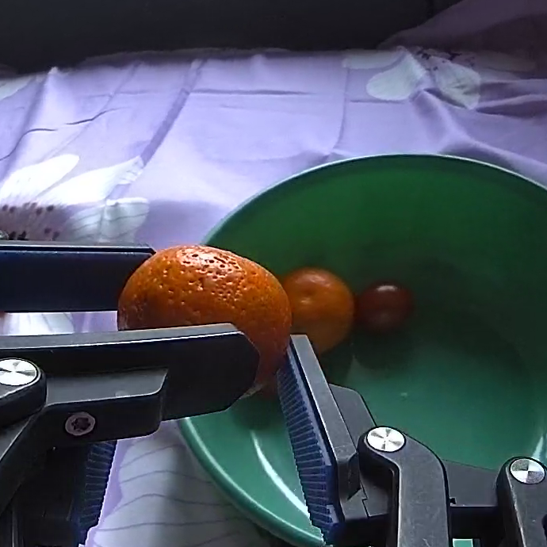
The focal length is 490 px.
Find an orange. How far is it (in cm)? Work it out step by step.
Pixel: (190, 284)
Opposite edges: (134, 272), (288, 339)
Size in pixels = sqrt((288 - 134)^2 + (339 - 272)^2) = 168 px
Real size ≈ 3.7 cm
Distance from the camera = focal length * real size / size in pixels = 490 * 3.7 / 168 = 10.8 cm
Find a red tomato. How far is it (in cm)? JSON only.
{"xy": [384, 306], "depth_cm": 23.7}
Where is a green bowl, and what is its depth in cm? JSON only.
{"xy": [525, 349], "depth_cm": 20.8}
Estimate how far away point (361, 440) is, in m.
0.076
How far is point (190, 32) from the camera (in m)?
0.620
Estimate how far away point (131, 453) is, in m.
0.205
